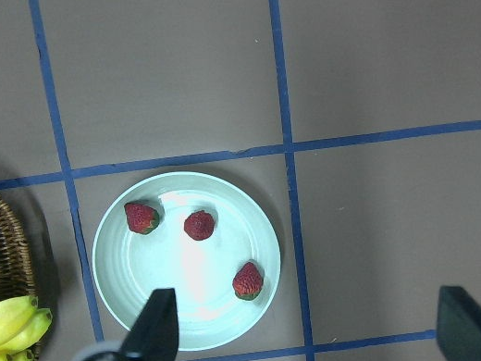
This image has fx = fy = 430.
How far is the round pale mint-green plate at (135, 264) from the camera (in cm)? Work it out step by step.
Real size ≈ 19.7 cm
Edges: (100, 225), (274, 293)
Size in the image = √((274 - 100)² + (293 - 225)²) = 187 px
Depth = focal length × real size / size in the image = 430 × 19.7 / 187 = 45.3 cm
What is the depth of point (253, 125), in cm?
45.8
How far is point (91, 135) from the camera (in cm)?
45.7
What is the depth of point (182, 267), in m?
0.477
